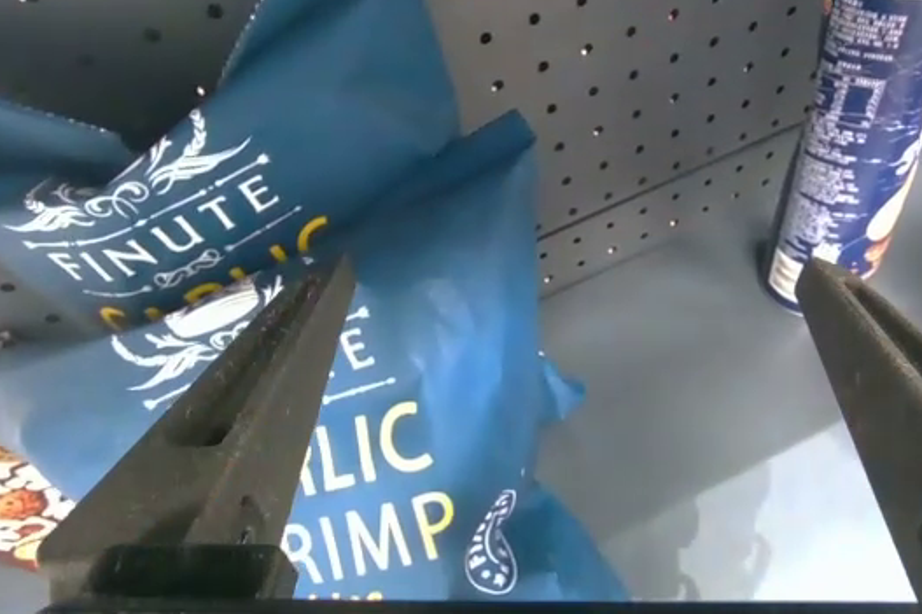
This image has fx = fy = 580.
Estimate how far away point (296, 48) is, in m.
0.161
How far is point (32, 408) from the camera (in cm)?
17.5
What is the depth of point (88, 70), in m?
0.213
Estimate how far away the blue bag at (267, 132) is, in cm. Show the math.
Physical size ≈ 14.4 cm
Opposite edges: (25, 276), (433, 35)
Size in the image = √((433 − 25)² + (276 − 35)²) = 474 px
Depth = focal length × physical size / size in the image = 580 × 14.4 / 474 = 17.6 cm
